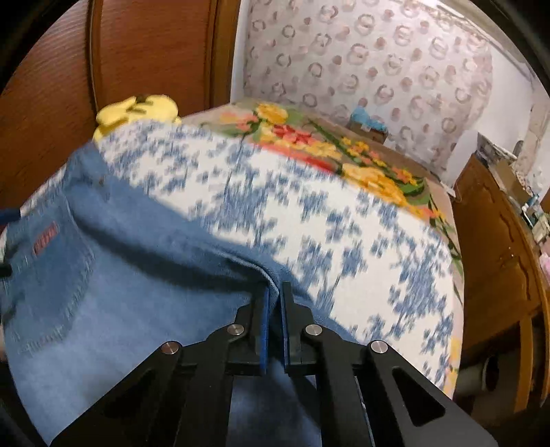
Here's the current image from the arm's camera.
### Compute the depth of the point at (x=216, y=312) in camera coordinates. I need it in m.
0.131

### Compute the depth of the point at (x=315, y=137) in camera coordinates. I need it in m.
0.980

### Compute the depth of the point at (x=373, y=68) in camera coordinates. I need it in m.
1.199

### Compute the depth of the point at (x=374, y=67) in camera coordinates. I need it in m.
1.184

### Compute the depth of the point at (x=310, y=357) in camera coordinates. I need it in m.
0.069

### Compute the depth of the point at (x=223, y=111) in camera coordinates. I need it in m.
0.969

